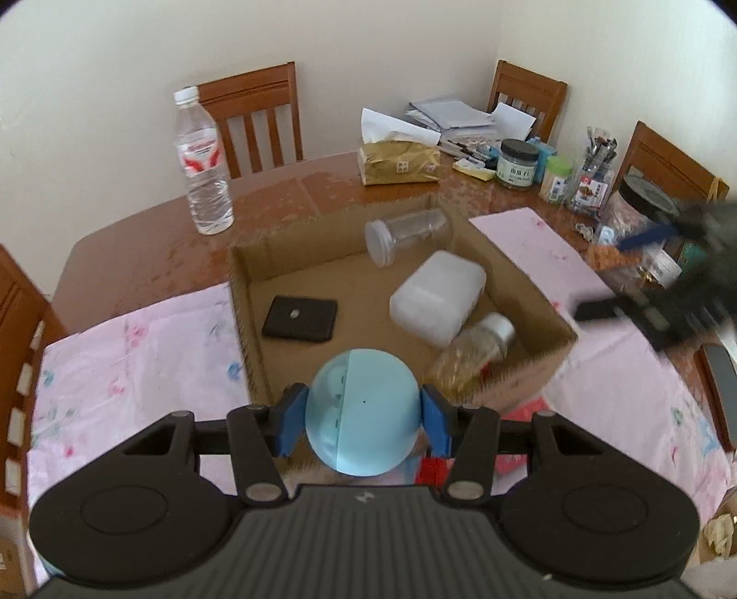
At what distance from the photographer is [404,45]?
1041 mm

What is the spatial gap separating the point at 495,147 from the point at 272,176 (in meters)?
0.460

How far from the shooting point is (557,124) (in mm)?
1058

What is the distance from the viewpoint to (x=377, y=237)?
0.359 meters

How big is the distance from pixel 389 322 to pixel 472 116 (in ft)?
3.799

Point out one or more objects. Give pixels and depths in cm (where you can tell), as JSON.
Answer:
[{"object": "clear jar", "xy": [408, 233]}, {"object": "white rectangular container", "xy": [438, 297], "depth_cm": 29.0}, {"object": "light blue ball", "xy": [364, 417], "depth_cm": 13.0}, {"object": "flat black case", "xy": [301, 318], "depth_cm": 32.9}, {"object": "water bottle", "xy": [201, 161]}, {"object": "cardboard box", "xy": [507, 263], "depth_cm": 30.5}]

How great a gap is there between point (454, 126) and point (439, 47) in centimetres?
44.0

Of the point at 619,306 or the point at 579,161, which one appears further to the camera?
the point at 579,161

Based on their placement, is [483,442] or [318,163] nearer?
[483,442]

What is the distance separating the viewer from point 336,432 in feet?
0.424

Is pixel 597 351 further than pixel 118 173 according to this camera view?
No

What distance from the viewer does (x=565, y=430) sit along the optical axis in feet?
0.266

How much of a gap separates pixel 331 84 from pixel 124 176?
84.2cm

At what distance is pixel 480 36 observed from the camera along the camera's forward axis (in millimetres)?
1081

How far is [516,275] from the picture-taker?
29.7cm

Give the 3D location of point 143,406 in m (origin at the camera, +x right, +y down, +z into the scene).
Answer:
(-0.221, 0.097, 0.281)

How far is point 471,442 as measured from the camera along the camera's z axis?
0.259 feet

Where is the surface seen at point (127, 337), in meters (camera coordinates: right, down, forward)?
(-0.282, 0.034, 0.337)
